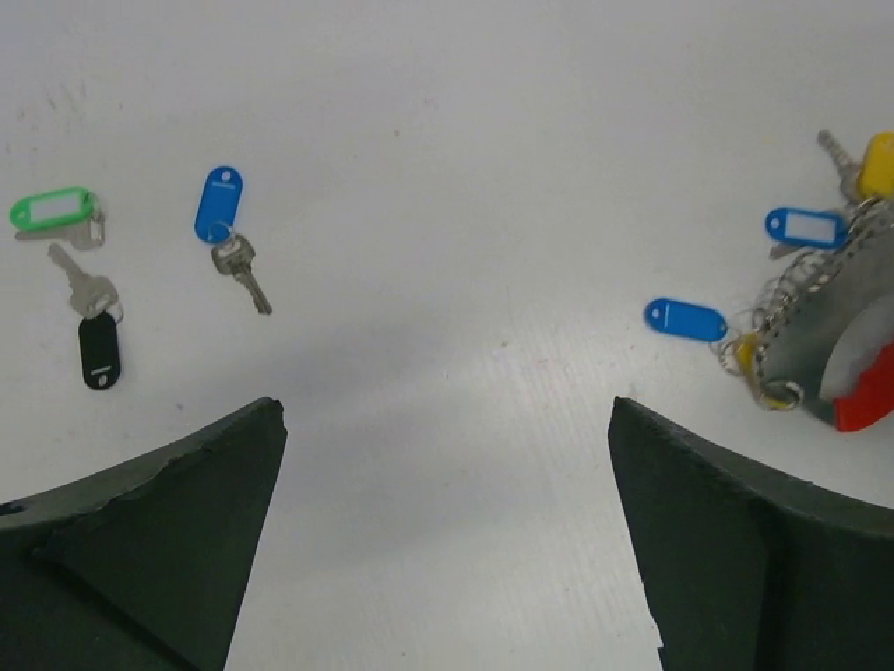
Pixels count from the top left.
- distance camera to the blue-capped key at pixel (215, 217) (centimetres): 32.7
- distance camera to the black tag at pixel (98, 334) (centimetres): 31.6
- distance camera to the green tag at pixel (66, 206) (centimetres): 32.3
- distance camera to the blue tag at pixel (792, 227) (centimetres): 33.6
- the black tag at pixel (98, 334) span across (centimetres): 2.0
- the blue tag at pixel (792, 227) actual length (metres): 0.051
